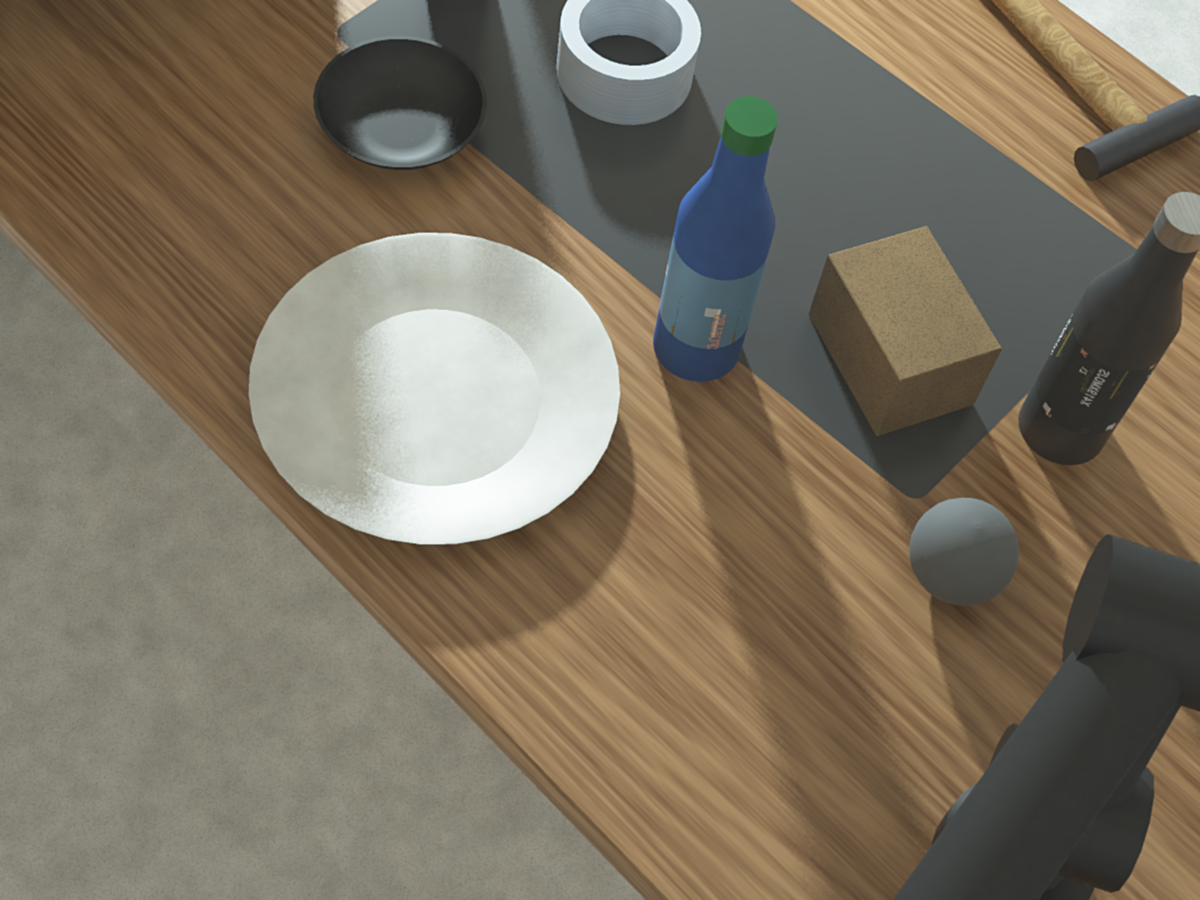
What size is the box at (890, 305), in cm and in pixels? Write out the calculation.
Real size ≈ 12.5 cm
Opposite edges: (857, 246), (949, 411)
Size in the image = √((949 - 857)² + (411 - 246)²) = 189 px
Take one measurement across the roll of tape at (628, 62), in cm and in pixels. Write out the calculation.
Real size ≈ 10.0 cm
Opposite edges: (557, 62), (695, 62)
Size in the image = 695 - 557 = 138 px
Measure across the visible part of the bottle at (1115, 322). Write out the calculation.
Real size ≈ 5.9 cm
Opposite edges: (1080, 300), (1163, 354)
Size in the image = √((1163 - 1080)² + (354 - 300)²) = 99 px
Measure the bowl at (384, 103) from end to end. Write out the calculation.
Real size ≈ 12.2 cm
Opposite edges: (313, 103), (486, 103)
Size in the image = 486 - 313 = 173 px
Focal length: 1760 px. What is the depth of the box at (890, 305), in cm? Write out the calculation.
Depth = focal length × real size / size in the image = 1760 × 12.5 / 189 = 116.4 cm
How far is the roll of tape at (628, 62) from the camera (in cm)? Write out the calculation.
Depth = focal length × real size / size in the image = 1760 × 10.0 / 138 = 127.5 cm
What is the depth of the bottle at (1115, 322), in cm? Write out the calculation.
Depth = focal length × real size / size in the image = 1760 × 5.9 / 99 = 104.9 cm
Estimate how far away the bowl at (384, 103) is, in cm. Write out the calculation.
Depth = focal length × real size / size in the image = 1760 × 12.2 / 173 = 124.1 cm
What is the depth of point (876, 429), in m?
1.162
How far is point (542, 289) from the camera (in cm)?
118.2
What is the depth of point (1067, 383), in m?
1.104
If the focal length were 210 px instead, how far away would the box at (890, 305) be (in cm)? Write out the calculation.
Depth = focal length × real size / size in the image = 210 × 12.5 / 189 = 13.9 cm
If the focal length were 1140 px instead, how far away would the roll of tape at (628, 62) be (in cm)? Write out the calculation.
Depth = focal length × real size / size in the image = 1140 × 10.0 / 138 = 82.6 cm
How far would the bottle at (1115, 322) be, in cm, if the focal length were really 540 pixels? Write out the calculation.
Depth = focal length × real size / size in the image = 540 × 5.9 / 99 = 32.2 cm
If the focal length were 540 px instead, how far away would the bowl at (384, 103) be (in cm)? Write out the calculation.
Depth = focal length × real size / size in the image = 540 × 12.2 / 173 = 38.1 cm
